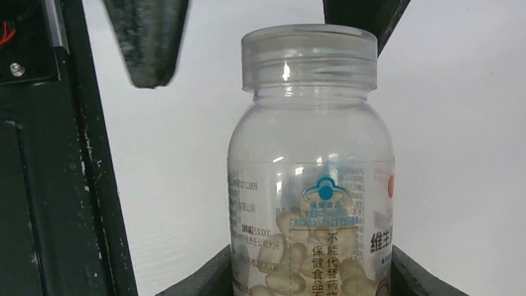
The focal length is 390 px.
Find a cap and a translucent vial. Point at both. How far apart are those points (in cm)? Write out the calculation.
Cap: pixel (295, 55), depth ≈ 10.0 cm
Translucent vial: pixel (310, 154), depth ≈ 9.9 cm
Difference across the image ≈ 2.6 cm
Depth difference = 10.0 - 9.9 = 0.1 cm
Straight-line distance = √(difference across the image² + depth difference²) = √(2.6² + 0.1²) = 2.6 cm
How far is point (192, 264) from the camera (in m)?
0.44
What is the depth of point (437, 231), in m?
0.50
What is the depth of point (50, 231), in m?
0.42
